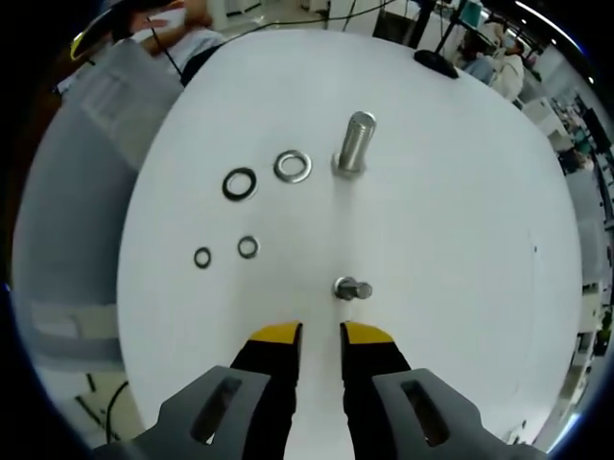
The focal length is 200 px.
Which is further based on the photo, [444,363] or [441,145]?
[441,145]

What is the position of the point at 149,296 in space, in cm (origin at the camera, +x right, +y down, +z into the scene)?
(-16.1, 6.1, 14.5)

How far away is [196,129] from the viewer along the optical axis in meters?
0.19

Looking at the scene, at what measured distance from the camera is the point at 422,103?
21.7 centimetres

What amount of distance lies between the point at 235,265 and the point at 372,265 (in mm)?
113

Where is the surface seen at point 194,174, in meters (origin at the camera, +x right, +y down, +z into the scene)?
(-0.120, -0.061, 0.175)

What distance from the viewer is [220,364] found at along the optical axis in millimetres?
136

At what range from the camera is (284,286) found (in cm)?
15.5

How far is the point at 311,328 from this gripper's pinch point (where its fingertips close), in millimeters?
26

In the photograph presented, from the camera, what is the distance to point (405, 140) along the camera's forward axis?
195mm

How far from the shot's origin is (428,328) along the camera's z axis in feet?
0.49

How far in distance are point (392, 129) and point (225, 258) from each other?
0.717 ft

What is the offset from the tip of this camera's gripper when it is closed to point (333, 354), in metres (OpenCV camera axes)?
(0.012, 0.035, 0.019)

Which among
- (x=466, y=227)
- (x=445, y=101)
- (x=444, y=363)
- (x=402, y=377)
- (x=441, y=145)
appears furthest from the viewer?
(x=445, y=101)

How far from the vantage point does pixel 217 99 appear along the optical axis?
0.20 m

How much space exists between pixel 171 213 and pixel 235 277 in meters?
0.10

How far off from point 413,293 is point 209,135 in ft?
0.86

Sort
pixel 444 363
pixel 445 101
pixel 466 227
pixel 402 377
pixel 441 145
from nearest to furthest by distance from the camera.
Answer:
pixel 402 377, pixel 444 363, pixel 466 227, pixel 441 145, pixel 445 101

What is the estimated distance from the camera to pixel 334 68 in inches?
8.89

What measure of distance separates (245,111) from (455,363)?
1.192 ft

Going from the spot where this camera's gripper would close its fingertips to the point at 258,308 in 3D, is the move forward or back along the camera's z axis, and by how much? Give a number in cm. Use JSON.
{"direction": "forward", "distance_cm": 2.5}

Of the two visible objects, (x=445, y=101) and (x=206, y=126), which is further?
(x=445, y=101)

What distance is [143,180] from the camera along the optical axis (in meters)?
0.17

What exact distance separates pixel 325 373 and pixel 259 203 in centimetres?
15.5

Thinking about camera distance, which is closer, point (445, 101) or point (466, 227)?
point (466, 227)

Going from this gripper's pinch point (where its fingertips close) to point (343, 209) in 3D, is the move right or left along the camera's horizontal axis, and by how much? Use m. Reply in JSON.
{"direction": "right", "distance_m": 0.022}

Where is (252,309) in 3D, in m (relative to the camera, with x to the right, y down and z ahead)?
(-0.048, 0.059, 0.150)
